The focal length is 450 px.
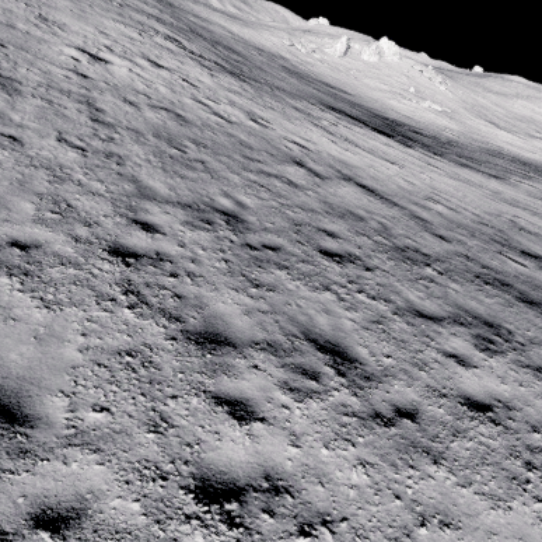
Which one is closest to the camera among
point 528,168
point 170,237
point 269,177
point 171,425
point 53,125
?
point 171,425

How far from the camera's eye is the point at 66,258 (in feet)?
21.9

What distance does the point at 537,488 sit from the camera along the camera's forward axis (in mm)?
5397

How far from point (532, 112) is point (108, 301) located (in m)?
77.8

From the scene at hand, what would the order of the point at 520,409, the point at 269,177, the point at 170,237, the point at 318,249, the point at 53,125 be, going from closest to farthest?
1. the point at 520,409
2. the point at 170,237
3. the point at 318,249
4. the point at 53,125
5. the point at 269,177

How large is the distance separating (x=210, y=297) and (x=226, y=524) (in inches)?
134

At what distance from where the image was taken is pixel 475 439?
5835 mm

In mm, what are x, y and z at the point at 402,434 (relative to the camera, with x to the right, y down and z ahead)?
(1657, 2031, 5548)

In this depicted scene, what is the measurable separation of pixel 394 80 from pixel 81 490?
56927 millimetres

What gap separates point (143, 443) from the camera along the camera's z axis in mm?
4534

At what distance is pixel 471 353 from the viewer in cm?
760

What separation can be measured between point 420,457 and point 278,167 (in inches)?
379

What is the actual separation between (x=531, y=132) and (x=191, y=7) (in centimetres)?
4481

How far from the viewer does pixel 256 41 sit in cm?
4709

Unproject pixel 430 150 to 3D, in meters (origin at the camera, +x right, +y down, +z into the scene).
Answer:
(9.79, -7.40, 26.52)

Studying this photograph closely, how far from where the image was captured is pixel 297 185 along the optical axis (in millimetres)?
12342

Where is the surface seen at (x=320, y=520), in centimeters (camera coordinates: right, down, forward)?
(48, 237, 432)

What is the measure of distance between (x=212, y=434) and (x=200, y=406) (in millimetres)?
381

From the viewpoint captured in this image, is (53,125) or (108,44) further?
(108,44)

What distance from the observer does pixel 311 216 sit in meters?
10.7

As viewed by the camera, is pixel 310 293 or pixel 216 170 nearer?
pixel 310 293

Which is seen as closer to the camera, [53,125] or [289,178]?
[53,125]

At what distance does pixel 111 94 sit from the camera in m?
14.0
